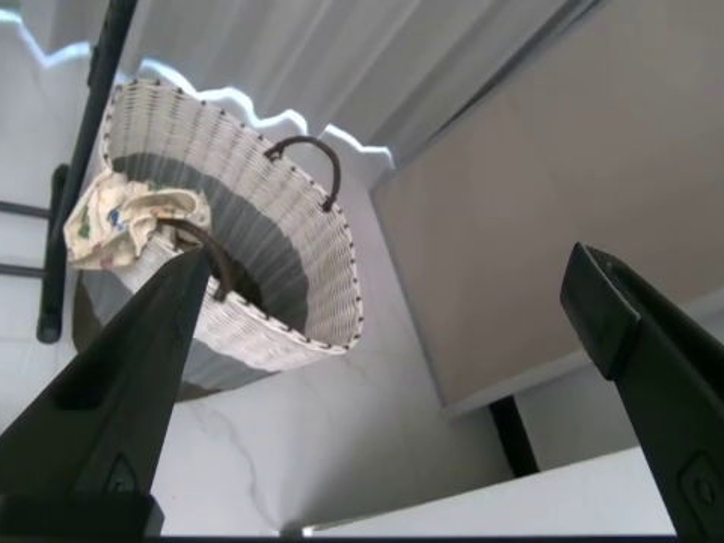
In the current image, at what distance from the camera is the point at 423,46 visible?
61.87 inches

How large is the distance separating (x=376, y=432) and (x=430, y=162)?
87.1 cm

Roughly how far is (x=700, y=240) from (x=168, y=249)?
3.489ft

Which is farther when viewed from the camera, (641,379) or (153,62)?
(153,62)

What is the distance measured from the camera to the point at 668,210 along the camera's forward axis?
3.613 feet

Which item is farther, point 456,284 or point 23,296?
point 456,284

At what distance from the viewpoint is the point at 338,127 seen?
1791 mm

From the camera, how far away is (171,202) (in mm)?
539

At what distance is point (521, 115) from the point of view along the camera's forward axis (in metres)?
1.385

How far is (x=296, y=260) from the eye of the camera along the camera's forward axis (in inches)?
37.70

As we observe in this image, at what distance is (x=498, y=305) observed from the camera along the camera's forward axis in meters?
1.375

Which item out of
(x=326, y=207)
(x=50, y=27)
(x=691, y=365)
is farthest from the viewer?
(x=50, y=27)

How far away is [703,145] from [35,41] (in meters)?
1.577

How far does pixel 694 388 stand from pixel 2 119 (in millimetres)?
1340

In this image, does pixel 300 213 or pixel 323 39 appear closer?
pixel 300 213

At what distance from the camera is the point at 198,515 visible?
91.9 centimetres

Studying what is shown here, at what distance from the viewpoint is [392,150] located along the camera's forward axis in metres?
1.995

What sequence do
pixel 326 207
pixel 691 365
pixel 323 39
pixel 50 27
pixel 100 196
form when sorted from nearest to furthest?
pixel 691 365 < pixel 100 196 < pixel 326 207 < pixel 50 27 < pixel 323 39

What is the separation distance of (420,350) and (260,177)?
0.819m

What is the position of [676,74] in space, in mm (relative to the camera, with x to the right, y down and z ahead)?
(712, -446, 1116)

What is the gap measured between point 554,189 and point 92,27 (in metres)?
1.247

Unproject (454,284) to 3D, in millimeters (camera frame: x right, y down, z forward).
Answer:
(276, 38, 1485)

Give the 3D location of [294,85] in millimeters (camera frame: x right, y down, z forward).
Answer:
(-218, -600, 1567)
